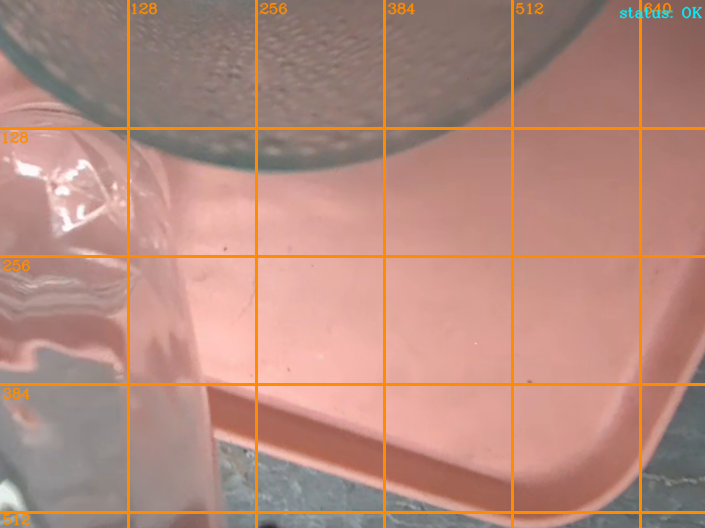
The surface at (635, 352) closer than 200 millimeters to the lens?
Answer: No
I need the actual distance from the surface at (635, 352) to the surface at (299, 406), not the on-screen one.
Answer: Approx. 101 millimeters
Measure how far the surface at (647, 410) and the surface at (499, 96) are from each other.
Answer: Approx. 185 millimeters
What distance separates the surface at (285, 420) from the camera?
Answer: Approx. 217 millimeters
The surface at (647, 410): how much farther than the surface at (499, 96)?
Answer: Approx. 163 millimeters
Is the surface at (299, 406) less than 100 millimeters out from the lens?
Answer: No
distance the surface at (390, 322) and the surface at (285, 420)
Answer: Approx. 40 millimeters
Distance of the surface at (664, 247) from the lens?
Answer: Approx. 230 millimeters
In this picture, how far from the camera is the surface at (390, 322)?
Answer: Approx. 217 millimeters
